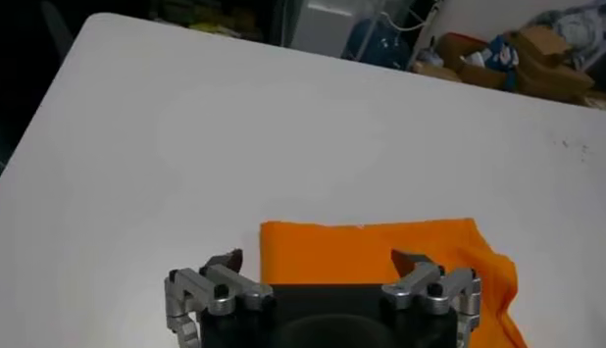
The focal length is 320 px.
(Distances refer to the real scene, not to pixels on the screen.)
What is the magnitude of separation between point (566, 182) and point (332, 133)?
428 mm

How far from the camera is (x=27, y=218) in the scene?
268 millimetres

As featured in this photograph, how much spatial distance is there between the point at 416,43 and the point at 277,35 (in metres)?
0.786

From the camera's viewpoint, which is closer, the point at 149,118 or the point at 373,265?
the point at 373,265

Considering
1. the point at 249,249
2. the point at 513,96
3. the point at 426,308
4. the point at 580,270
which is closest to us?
the point at 426,308

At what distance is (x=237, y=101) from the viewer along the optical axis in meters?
0.436

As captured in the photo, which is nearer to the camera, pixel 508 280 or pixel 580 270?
pixel 508 280

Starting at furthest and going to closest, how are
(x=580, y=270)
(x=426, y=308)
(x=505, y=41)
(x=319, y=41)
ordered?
(x=505, y=41) > (x=319, y=41) > (x=580, y=270) > (x=426, y=308)

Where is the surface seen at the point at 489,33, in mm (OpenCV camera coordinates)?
(1307, -979, 2248)

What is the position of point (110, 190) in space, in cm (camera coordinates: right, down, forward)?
(-18.4, 1.6, 30.4)

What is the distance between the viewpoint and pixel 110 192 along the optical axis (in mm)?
303

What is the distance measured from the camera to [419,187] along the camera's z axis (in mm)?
431

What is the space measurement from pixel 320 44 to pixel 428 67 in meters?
0.709

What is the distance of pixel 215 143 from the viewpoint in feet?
1.240

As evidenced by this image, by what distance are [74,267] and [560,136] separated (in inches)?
32.49

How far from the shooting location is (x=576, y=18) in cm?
209.8

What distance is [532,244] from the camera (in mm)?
425

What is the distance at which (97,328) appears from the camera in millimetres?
234

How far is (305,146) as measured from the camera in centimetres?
41.8

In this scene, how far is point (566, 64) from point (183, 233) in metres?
2.748

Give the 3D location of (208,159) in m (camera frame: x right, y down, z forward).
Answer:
(-0.106, -0.016, 0.361)

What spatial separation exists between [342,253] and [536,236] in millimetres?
302

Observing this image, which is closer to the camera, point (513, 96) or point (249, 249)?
point (249, 249)
